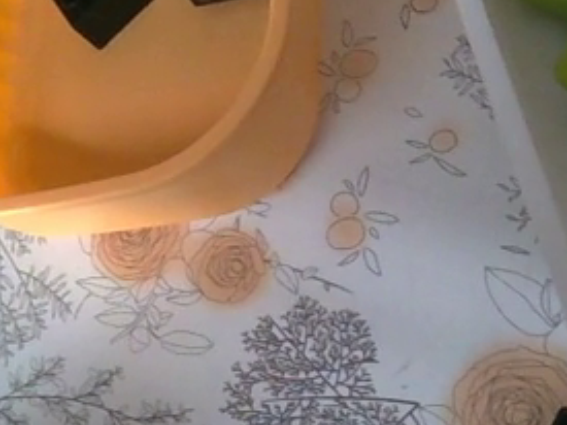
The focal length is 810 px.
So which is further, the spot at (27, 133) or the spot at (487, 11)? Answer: the spot at (27, 133)
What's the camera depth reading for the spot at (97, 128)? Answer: approximately 31.7cm
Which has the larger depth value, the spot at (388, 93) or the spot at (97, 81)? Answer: the spot at (97, 81)
